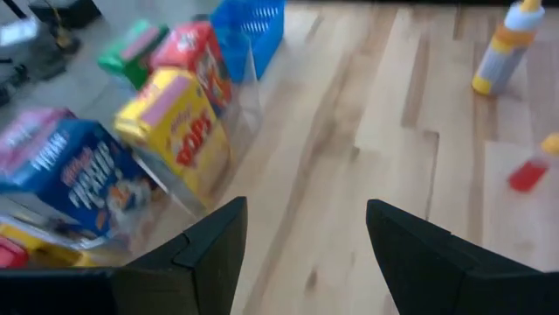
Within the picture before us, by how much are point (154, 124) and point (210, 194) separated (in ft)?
0.369

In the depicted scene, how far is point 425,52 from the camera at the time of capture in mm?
402

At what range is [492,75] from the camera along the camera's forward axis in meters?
0.315

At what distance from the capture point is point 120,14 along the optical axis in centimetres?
275.9

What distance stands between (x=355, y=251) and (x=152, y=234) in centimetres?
20.8

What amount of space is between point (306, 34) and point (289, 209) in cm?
32.3

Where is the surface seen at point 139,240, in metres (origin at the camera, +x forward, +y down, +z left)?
(0.283, 0.080, 0.144)

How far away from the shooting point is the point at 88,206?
228mm

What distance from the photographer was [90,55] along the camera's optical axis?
2.391 meters

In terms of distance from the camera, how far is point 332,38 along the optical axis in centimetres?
45.8

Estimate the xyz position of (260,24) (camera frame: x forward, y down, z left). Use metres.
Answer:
(0.482, -0.233, 0.037)

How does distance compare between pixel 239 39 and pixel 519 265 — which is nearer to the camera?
pixel 519 265

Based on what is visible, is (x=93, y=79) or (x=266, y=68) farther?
(x=93, y=79)

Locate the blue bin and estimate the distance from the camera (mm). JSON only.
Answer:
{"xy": [249, 26], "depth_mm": 494}

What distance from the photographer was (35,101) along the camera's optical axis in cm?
210.6

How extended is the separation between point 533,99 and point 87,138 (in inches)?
18.11

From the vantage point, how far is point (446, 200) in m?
0.270

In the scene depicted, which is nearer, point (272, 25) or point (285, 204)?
point (285, 204)

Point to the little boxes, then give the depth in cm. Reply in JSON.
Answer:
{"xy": [179, 130], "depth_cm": 24.1}
